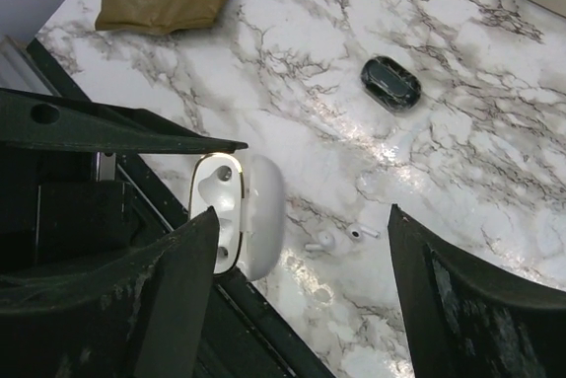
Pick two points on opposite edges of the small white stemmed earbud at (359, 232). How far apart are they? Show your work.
Physical span ≈ 3.1 cm
Edges: (346, 232), (378, 232)
Span in pixels = 378 - 346 = 32 px
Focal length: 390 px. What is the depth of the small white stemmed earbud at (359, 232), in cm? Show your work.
Distance from the camera = focal length * physical span / span in pixels = 390 * 3.1 / 32 = 37.8 cm
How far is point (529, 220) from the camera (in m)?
0.350
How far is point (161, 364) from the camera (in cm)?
9.7
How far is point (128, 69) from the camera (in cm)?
50.3
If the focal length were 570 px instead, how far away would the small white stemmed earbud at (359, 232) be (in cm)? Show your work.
Distance from the camera = focal length * physical span / span in pixels = 570 * 3.1 / 32 = 55.2 cm
